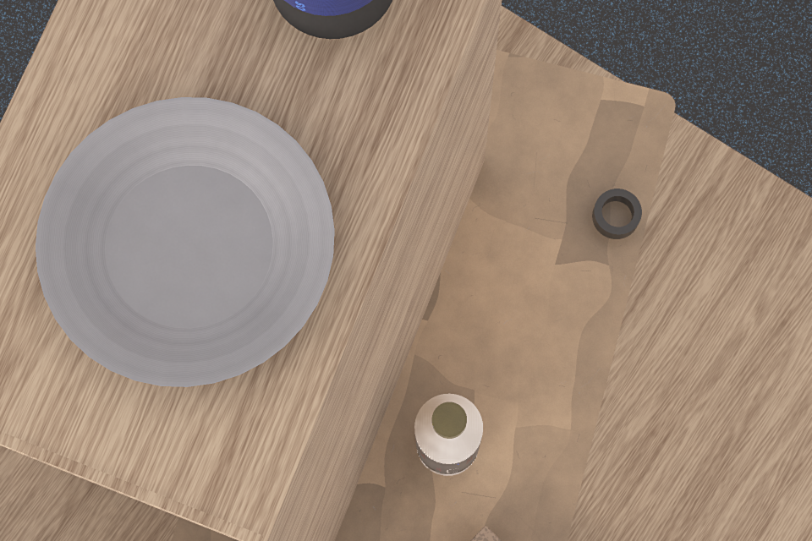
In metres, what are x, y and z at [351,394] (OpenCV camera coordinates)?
(-0.040, 0.092, 1.093)

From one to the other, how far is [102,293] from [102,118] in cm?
12.3

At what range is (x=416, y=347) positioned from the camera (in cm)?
145.6

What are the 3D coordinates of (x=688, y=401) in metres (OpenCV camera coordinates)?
(0.275, 0.128, 1.440)

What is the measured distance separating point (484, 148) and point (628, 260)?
0.18 metres

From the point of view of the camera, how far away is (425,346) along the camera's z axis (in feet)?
4.78

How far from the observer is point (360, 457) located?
1359 millimetres

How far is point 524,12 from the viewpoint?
2235 millimetres

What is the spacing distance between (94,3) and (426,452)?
1.660 ft

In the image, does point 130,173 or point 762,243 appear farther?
point 762,243

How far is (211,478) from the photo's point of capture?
94.1 centimetres

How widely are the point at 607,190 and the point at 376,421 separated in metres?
0.33

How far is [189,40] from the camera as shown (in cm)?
101.0

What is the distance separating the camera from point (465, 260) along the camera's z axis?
147.6cm

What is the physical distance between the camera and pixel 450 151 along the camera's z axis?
1.15 meters

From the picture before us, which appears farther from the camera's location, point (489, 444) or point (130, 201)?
point (489, 444)

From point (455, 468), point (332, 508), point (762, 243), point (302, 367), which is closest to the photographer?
point (302, 367)
